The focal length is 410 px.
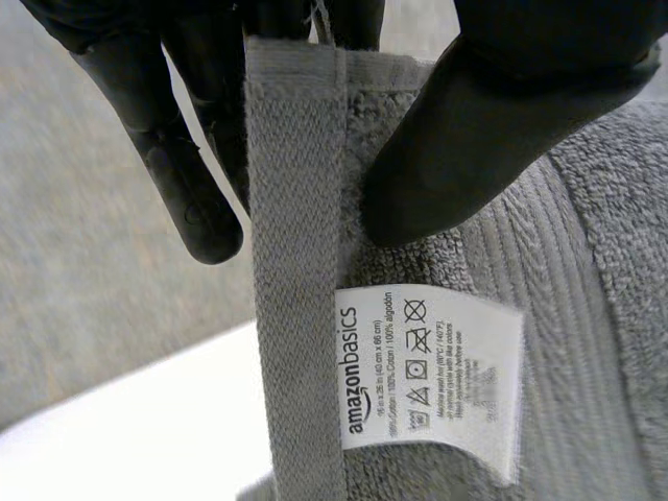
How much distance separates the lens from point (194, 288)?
1.952 ft

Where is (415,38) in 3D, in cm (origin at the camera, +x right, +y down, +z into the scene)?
(13.8, -36.9, 69.6)

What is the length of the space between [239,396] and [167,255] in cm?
23.6

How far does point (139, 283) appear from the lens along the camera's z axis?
0.56 meters

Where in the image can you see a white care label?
(428, 372)

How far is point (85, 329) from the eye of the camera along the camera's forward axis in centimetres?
54.4

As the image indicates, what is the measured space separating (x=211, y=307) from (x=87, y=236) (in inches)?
7.47

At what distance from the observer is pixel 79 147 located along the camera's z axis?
52.0 centimetres

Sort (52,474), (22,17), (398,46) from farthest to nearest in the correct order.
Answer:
(398,46) → (22,17) → (52,474)

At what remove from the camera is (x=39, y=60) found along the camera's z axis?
1.621 feet

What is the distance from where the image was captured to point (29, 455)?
44.1 cm

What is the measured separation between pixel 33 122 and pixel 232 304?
13.47 inches

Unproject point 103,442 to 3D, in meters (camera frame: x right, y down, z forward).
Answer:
(-0.246, 0.200, 0.431)

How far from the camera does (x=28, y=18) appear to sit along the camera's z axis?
0.49m

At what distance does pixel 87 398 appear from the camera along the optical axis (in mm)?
536

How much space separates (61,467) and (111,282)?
9.03 inches

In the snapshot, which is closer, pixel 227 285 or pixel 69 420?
pixel 69 420

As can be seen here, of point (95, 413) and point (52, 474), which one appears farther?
point (95, 413)
